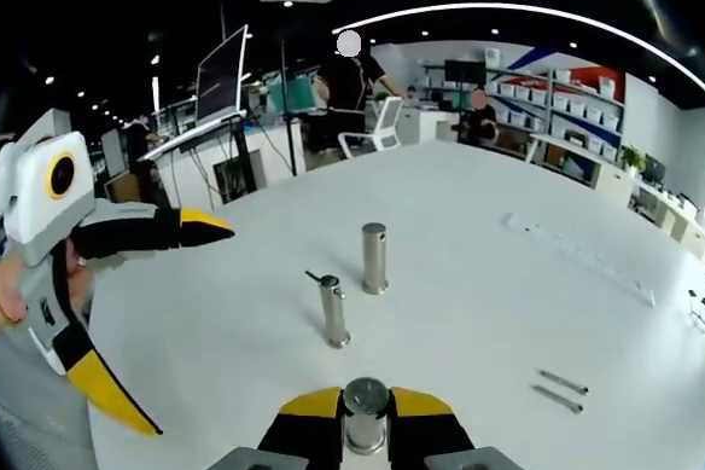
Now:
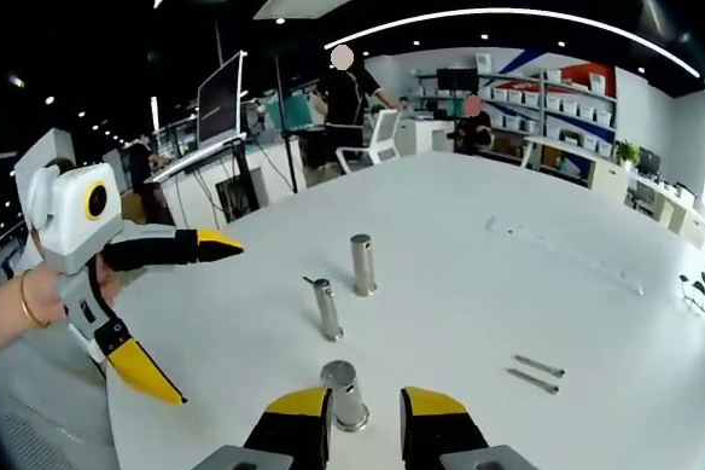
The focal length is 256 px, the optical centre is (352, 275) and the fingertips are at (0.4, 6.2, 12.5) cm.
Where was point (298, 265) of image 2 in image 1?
[300, 255]
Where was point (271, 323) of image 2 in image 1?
[266, 322]
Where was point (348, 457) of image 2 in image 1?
out of view
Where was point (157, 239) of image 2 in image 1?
[134, 220]
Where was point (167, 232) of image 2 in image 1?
[145, 211]
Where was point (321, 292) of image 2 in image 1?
[329, 292]
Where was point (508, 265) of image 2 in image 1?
[527, 266]
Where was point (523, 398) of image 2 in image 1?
[546, 417]
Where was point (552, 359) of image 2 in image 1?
[574, 374]
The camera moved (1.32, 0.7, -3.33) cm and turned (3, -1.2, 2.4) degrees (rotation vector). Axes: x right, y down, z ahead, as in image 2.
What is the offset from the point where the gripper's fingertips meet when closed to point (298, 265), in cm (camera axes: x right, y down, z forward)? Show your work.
Same point in image 1: (300, 255)
Lens distortion: small
With the camera's turn undone = (300, 255) rotated by (-3, 1.2, -2.4) degrees = (305, 271)
Disparity in x = 305 − 298 = 7 px, too small to triangulate
Estimated depth ≈ 33.7 cm
Right of the camera = (x − centre x) × depth ÷ focal length = (298 − 352) × 33.7 ÷ 256 = -7.1 cm
Down from the camera = (y − centre y) × depth ÷ focal length = (265 − 275) × 33.7 ÷ 256 = -1.3 cm
From the fingertips = (right, down, depth) − fingertips = (-7.1, -1.3, 33.7) − (0.4, 6.2, 12.5) = (-7.5, -7.5, 21.2) cm
Would the fingertips close on that exact spot? no
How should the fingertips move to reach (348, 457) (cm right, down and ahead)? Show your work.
Same point in image 1: out of view, so can't triangulate
Estimated depth ≈ 14.2 cm
Right of the camera ≈ -0.3 cm
Down from the camera ≈ 12.3 cm
From the fingertips = (right, down, depth) − fingertips = (-0.3, 12.3, 14.2) − (0.4, 6.2, 12.5) = (-0.7, 6.1, 1.7) cm
Would the fingertips close on that exact spot? no
